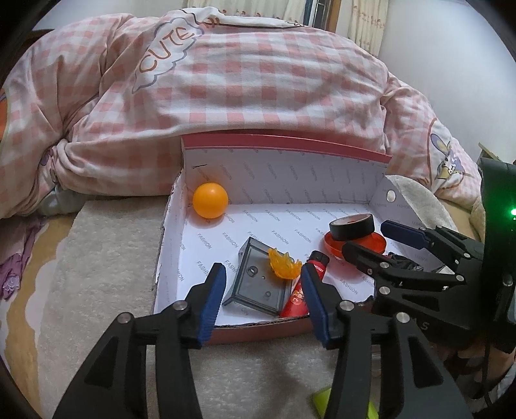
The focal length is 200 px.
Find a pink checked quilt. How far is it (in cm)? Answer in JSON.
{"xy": [242, 74], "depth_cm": 17.3}
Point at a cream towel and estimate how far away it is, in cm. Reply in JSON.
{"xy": [97, 258], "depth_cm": 15.2}
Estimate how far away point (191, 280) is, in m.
0.16
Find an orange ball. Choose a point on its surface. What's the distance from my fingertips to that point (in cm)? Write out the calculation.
Where the fingertips would meet: pixel (261, 267), depth ≈ 13.1 cm
Orange ball: pixel (210, 200), depth ≈ 19.8 cm
Forward = object depth − fingertip depth = 19.8 − 13.1 = 6.7 cm
Right of the fingertips ≈ -5.3 cm
Down from the fingertips ≈ -5.0 cm
Total distance = √(forward² + right² + down²) = √(6.7² + (-5.3)² + (-5.0)²) = 9.9 cm
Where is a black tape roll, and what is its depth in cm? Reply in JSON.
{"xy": [352, 226], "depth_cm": 17.3}
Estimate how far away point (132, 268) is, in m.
0.16
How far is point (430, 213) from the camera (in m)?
0.27
